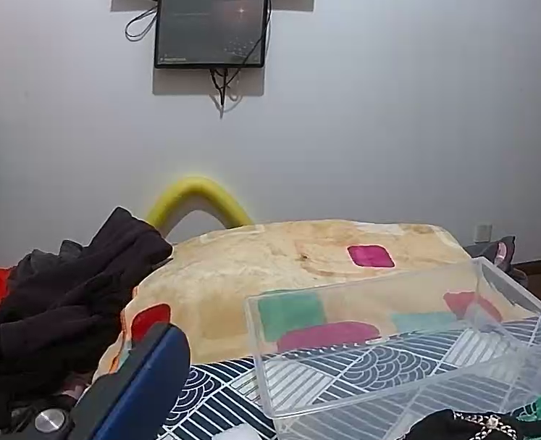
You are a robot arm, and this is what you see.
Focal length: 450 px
nearest pick (the beige blanket near column 303, row 267, the surface at column 332, row 322) = the surface at column 332, row 322
nearest pick (the surface at column 322, row 0, the surface at column 540, row 220) = the surface at column 322, row 0
nearest pick (the surface at column 103, row 201, the surface at column 296, row 385) = the surface at column 296, row 385
nearest pick (the surface at column 187, row 396, the surface at column 419, row 203) = the surface at column 187, row 396
straight-line distance the surface at column 419, row 203 to the beige blanket near column 303, row 267 = 1130 mm
est. distance the surface at column 296, row 385 to the surface at column 322, row 0 = 1484 mm
